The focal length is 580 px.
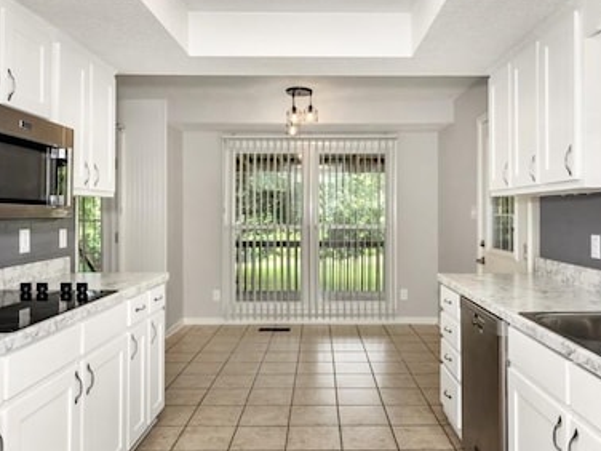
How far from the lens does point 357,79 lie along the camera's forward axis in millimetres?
4914

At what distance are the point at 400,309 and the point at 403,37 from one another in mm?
3773

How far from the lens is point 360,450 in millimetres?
3102

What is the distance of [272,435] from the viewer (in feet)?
10.9

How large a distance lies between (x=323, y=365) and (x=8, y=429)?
10.7 ft

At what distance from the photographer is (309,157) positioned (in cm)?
646

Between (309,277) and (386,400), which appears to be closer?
(386,400)

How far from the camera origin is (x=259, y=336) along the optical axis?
5.91 m

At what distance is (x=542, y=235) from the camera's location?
350 cm

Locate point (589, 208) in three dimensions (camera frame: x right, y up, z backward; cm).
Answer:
(145, 8, -285)

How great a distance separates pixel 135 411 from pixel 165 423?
0.58m

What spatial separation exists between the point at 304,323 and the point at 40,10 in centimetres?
455

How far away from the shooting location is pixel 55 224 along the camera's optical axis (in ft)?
11.5

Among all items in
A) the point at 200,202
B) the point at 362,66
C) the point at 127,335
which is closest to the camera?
the point at 127,335

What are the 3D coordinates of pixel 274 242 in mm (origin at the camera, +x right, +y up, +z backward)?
(-292, -188, -6500)

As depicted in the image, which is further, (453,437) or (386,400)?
(386,400)

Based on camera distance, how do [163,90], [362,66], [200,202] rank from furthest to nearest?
[200,202] → [163,90] → [362,66]

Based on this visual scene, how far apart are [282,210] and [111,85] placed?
10.0ft

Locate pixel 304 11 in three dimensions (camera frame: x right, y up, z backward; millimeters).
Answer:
(26, 1257, -3376)

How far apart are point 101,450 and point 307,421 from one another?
1371 millimetres

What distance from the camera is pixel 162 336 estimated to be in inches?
136

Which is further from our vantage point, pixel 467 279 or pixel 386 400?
pixel 386 400

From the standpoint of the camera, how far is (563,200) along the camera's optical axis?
10.5 feet
